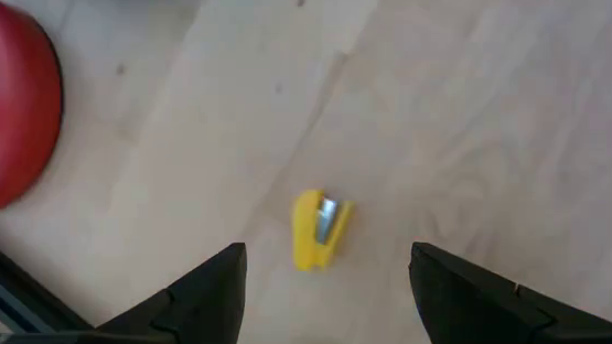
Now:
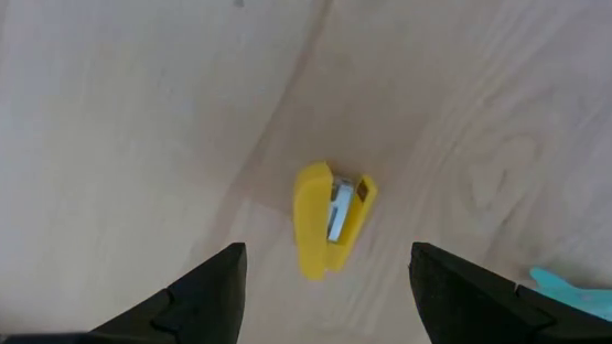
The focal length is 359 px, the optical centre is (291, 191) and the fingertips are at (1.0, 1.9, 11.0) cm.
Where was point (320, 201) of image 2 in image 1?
[309, 208]
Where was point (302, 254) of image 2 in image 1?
[296, 253]
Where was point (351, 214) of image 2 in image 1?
[334, 221]
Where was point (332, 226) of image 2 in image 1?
[319, 230]
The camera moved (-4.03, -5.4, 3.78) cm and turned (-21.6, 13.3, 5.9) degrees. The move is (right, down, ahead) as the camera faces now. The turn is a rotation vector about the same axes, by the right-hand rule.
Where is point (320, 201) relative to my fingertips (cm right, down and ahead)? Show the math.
Same point in image 1: (309, 208)
Lens distortion: small
Corrected for the turn = (309, 208) rotated by (21.6, -13.3, -5.9) degrees = (217, 69)
Parallax in y = 69 − 201 = -132 px
Pixels from centre = 69 − 191 = -122 px
Depth = (focal length × move down − pixels from centre × move ahead) / parallax = (359 × (-5.4) − (-122) × 3.78) / (-132) = (-1938.6 − (-461.16)) / (-132) = -1477.44 / (-132) = 11.2 cm
Right of the camera = (x − centre x) × depth / focal length = (320 − 291) × 11.2 / 359 = 0.9 cm
Down from the camera = (y − centre y) × depth / focal length = (201 − 191) × 11.2 / 359 = 0.3 cm
Offset = (right, down, depth) − fingertips = (0.9, 0.3, 11.2) − (1.0, 1.9, 11.0) = (-0.1, -1.6, 0.2) cm
Would closing now pinch that exact spot? maybe
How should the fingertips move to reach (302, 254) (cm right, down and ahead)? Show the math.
Same point in image 1: (296, 253)
Lens distortion: small
Corrected for the turn = (296, 253) rotated by (21.6, -13.3, -5.9) degrees = (210, 119)
Parallax in y = 119 − 254 = -135 px
Pixels from centre = 119 − 191 = -72 px
Depth = (focal length × move down − pixels from centre × move ahead) / parallax = (359 × (-5.4) − (-72) × 3.78) / (-135) = (-1938.6 − (-272.16)) / (-135) = -1666.44 / (-135) = 12.3 cm
Right of the camera = (x − centre x) × depth / focal length = (302 − 291) × 12.3 / 359 = 0.4 cm
Down from the camera = (y − centre y) × depth / focal length = (254 − 191) × 12.3 / 359 = 2.2 cm
Offset = (right, down, depth) − fingertips = (0.4, 2.2, 12.3) − (1.0, 1.9, 11.0) = (-0.6, 0.3, 1.3) cm
Would closing now pinch that exact spot? maybe
